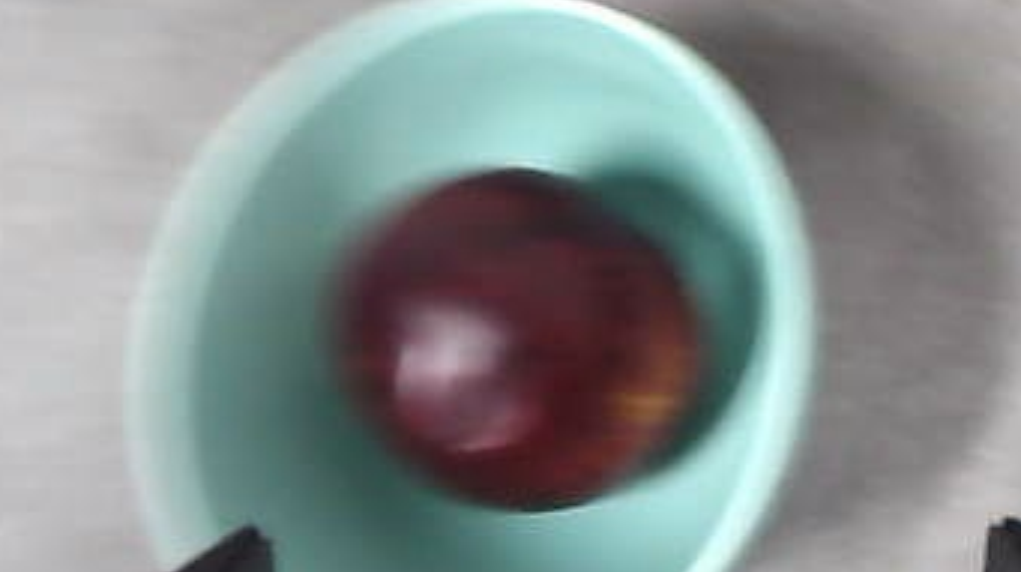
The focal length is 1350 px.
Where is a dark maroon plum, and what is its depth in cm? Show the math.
Position in the image: (519, 339)
Edge pixels: (393, 215), (639, 461)
Span in pixels = √((639 - 393)² + (461 - 215)²) = 348 px
Actual span ≈ 6.0 cm
Depth = focal length × actual span / span in pixels = 1350 × 6.0 / 348 = 23.3 cm
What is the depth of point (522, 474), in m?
0.223
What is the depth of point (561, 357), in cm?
21.9
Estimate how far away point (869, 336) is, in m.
0.252
